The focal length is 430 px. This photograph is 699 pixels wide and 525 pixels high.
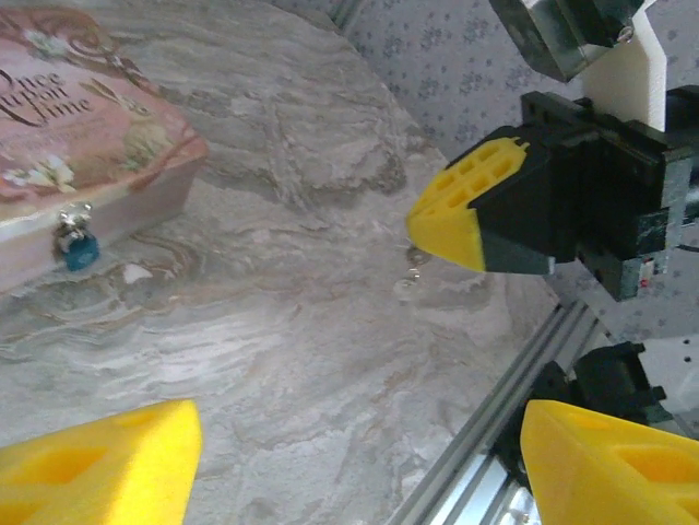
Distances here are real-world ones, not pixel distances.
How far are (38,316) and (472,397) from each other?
423 mm

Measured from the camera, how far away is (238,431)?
336mm

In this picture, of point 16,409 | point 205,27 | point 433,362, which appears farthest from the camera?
point 205,27

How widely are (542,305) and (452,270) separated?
0.19 meters

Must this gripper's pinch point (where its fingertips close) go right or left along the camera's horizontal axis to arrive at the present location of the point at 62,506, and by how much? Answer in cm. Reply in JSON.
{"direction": "left", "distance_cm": 3.9}

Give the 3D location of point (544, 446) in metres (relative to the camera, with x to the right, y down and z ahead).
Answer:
(0.037, 0.036, 0.084)

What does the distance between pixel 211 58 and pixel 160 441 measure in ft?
1.97

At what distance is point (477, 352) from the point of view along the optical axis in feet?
1.77

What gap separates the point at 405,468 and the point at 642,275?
0.970 ft

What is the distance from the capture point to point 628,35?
0.493 feet

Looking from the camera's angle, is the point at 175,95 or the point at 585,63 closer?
the point at 585,63

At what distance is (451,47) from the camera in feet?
2.54

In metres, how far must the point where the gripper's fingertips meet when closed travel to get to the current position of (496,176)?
0.14

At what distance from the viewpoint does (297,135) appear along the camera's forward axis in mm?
580

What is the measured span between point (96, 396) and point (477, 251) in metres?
0.28

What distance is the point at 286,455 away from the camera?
1.133 feet

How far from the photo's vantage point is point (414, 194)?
657mm

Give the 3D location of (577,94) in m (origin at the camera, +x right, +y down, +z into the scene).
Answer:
(0.349, -0.264, 0.666)

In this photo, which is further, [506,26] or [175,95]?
[175,95]

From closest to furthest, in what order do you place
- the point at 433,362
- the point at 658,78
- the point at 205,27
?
the point at 658,78, the point at 433,362, the point at 205,27

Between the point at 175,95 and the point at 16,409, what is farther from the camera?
the point at 175,95

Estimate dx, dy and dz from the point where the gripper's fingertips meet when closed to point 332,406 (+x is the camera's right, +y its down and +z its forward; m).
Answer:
(-0.022, 0.095, 0.298)

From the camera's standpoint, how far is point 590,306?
29.99 inches

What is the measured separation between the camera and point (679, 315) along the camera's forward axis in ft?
2.22

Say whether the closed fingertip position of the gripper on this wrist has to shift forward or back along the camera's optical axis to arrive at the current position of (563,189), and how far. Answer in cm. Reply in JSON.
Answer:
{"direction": "forward", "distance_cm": 8.9}

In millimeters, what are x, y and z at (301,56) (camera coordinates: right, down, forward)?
(-87, -340, 701)

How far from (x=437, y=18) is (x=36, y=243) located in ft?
2.46
